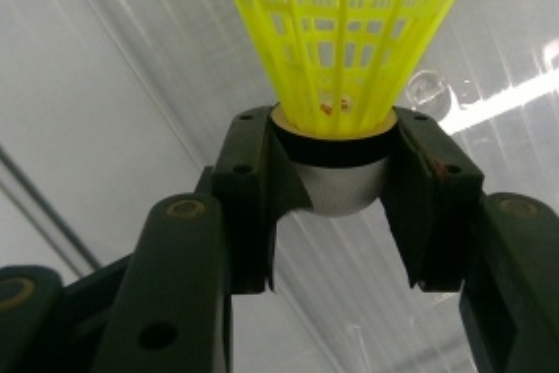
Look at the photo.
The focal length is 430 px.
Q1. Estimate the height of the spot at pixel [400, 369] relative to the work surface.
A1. Its height is 0 mm.

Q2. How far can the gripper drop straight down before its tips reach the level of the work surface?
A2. The drop is 31 mm.

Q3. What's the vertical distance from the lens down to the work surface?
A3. It's 135 mm up.

